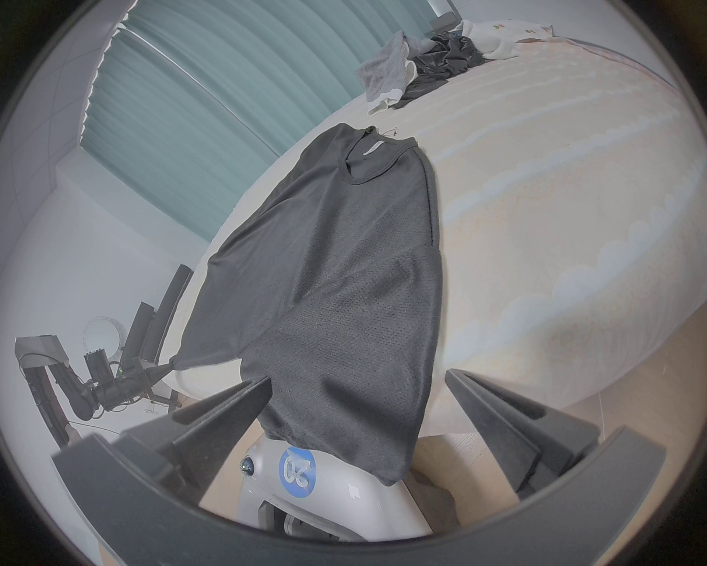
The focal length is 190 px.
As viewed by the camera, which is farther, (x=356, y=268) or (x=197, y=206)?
(x=197, y=206)

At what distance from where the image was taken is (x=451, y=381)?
0.074 metres

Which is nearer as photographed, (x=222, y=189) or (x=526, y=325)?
(x=526, y=325)

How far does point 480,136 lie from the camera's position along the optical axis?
126 mm

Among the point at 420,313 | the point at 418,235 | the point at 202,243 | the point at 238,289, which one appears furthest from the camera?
the point at 202,243

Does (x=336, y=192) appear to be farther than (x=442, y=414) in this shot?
Yes

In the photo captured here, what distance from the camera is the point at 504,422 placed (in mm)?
43

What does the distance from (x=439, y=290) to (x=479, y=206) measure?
2.35 inches

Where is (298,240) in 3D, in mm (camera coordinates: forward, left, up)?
(220, 65, 50)

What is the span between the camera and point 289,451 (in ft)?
0.888

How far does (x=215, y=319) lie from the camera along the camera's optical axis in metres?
0.292

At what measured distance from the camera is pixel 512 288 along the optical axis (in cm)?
7.1

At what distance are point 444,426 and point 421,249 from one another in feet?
0.319

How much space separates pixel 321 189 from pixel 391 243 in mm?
183

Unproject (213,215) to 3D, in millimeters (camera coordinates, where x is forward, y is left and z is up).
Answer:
(1837, 1619, 780)

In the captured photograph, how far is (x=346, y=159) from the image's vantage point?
25.6 centimetres

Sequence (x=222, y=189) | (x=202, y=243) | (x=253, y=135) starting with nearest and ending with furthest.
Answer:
(x=253, y=135)
(x=222, y=189)
(x=202, y=243)

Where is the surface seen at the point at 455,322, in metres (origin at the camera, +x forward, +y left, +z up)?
(0.082, -0.048, -0.019)

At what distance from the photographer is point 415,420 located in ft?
0.264

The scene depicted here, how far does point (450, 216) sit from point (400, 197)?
0.051m

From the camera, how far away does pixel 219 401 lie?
57 millimetres

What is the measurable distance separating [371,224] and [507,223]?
95 mm

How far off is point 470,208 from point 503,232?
2.7 centimetres
